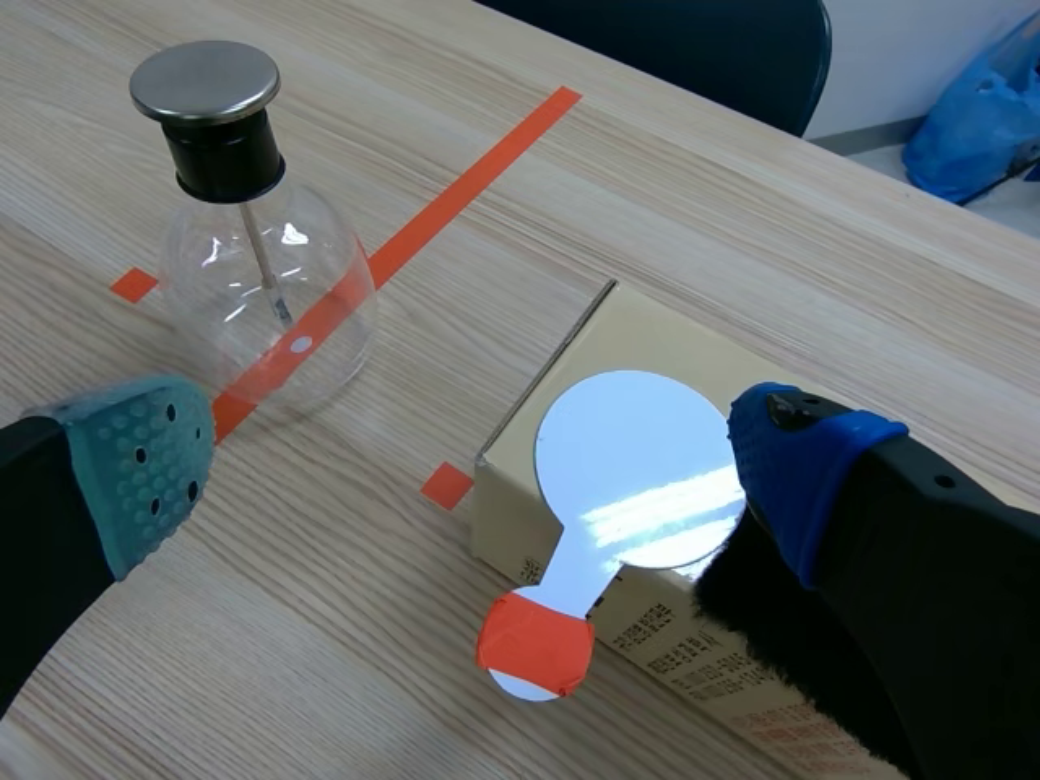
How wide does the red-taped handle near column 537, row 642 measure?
2.0cm or so.

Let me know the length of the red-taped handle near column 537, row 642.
3.1cm end to end.

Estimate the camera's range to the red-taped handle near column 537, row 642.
Estimated at 17.5cm.

